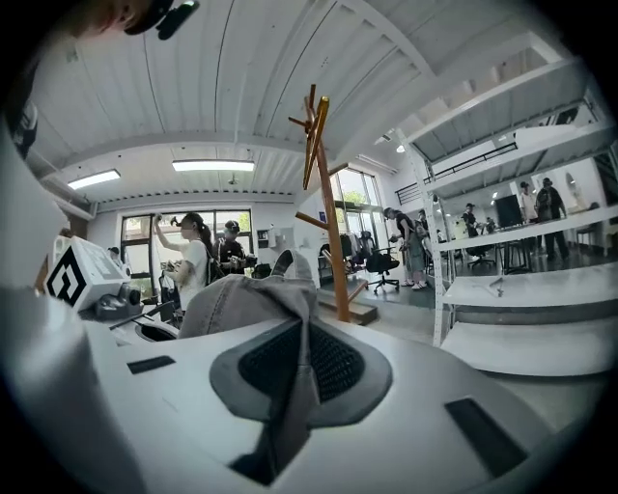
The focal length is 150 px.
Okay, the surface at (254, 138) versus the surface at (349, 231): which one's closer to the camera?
surface at (254, 138)

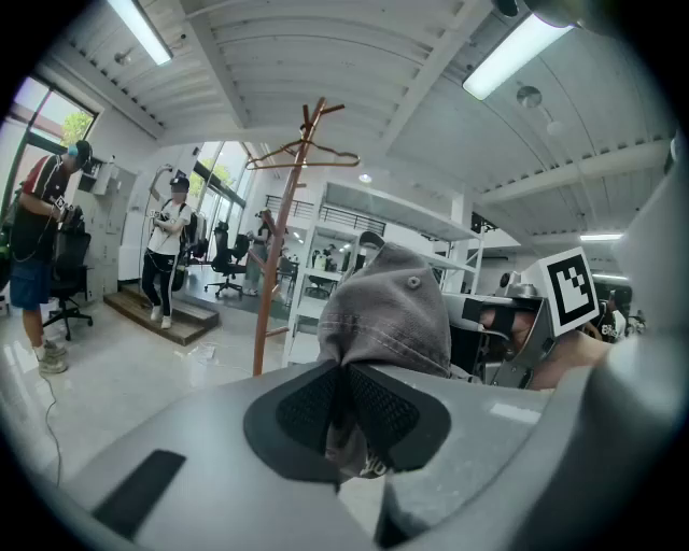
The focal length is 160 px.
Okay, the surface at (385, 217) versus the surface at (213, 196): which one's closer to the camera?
surface at (385, 217)

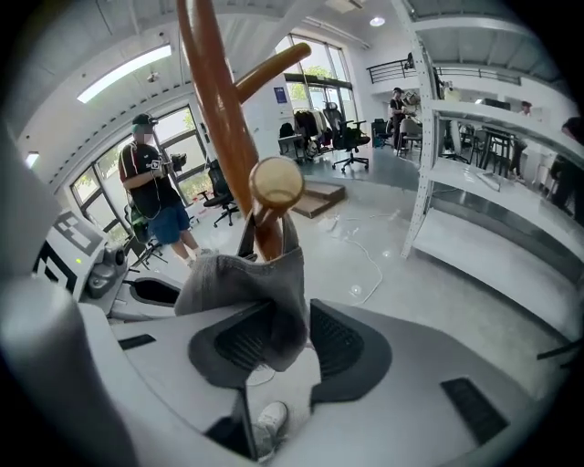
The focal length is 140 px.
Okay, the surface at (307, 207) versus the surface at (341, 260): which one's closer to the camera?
surface at (341, 260)

